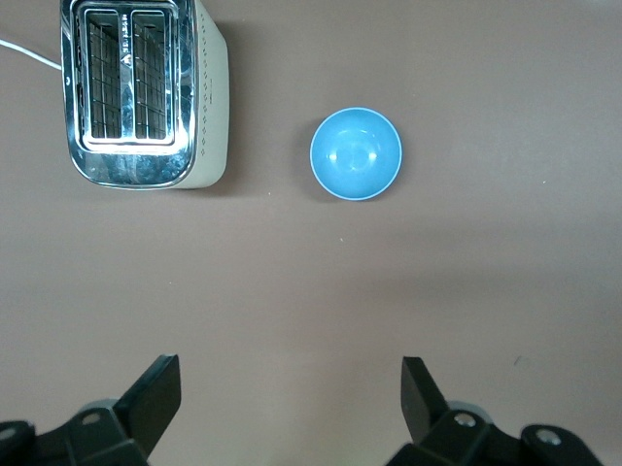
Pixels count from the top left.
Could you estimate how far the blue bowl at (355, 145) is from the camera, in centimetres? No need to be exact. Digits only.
58
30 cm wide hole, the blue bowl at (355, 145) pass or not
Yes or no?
yes
